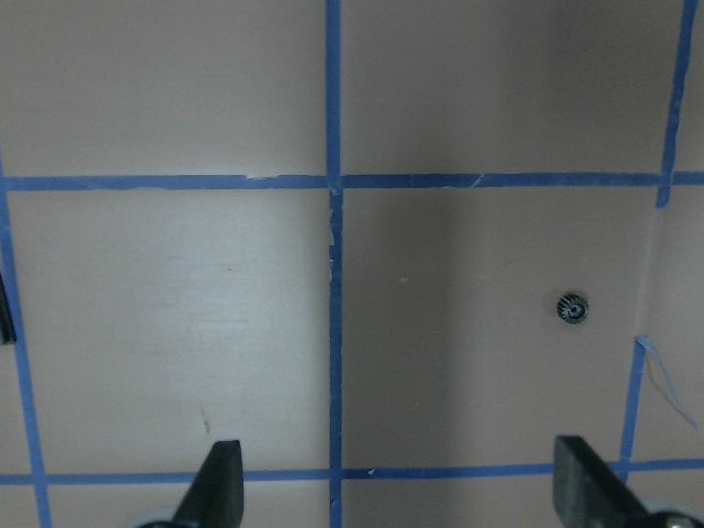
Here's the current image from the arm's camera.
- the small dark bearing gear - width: 0.024 m.
